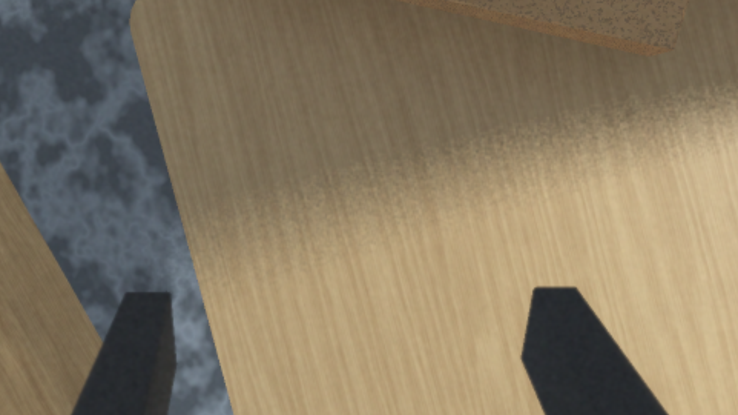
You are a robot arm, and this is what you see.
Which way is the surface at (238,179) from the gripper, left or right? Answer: Left.
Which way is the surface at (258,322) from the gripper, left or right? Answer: Left.
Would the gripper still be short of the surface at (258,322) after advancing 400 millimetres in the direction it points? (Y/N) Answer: N.
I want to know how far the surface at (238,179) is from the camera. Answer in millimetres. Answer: 318 millimetres.
